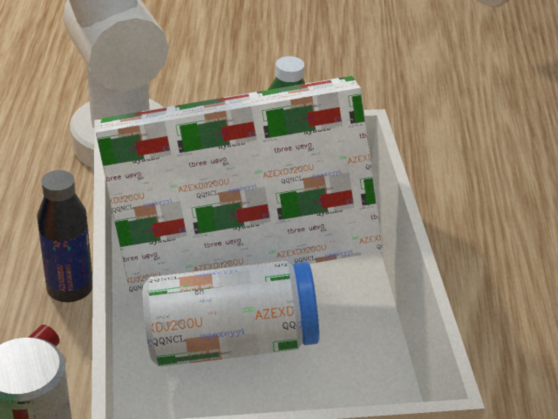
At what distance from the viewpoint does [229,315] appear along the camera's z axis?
93.5 cm

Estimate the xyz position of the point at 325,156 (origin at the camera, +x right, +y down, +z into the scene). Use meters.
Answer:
(0.042, -0.048, 1.003)

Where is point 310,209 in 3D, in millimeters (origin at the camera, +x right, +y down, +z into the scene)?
(29, 0, 1017)

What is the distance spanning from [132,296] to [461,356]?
0.357 meters

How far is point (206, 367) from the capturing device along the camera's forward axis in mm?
1024

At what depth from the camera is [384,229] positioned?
1130 millimetres

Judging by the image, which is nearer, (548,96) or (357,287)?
(357,287)

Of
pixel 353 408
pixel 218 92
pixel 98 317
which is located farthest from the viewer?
pixel 218 92

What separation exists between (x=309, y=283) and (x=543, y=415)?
0.254m

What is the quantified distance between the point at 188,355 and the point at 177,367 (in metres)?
0.081

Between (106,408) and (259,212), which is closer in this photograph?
(106,408)

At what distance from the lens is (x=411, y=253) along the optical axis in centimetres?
101.9

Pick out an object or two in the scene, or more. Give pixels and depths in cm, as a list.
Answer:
- bottle (64, 239): 103.3 cm
- jar (230, 312): 93.5 cm

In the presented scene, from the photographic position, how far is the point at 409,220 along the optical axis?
102.3cm

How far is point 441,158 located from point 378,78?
0.175 meters

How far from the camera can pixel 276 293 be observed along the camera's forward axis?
0.940 meters

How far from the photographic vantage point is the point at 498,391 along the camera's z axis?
1.021 m

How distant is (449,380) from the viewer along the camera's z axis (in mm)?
909
